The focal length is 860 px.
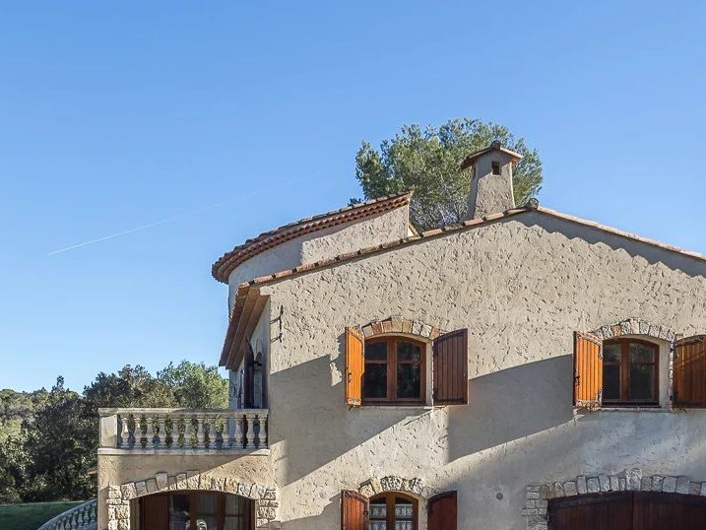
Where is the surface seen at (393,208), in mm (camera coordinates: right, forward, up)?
(762, 19963, 1167)

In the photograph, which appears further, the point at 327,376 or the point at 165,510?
the point at 165,510

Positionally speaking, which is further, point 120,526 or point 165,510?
point 165,510

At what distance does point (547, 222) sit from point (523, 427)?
145 inches

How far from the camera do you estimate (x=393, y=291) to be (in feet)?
50.8

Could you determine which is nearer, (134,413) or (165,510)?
(134,413)

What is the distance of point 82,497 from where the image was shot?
3493 cm

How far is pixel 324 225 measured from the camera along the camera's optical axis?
62.1ft

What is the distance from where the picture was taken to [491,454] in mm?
15355

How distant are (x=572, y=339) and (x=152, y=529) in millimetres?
10076

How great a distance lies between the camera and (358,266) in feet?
50.5

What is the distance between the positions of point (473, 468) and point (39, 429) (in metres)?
25.2

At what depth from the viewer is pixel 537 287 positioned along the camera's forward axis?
1607 cm

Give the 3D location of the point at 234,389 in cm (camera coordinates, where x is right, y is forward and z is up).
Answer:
(-311, 2179, -325)

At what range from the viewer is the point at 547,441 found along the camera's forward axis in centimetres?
1560

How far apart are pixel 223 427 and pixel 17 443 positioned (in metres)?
24.6

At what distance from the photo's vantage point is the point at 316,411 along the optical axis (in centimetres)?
1490

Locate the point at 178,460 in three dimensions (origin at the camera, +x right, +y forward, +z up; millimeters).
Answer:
(-3041, 14356, -3397)

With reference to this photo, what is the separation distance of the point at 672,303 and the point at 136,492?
397 inches

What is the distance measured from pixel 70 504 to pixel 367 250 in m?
18.9

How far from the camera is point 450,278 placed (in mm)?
15730
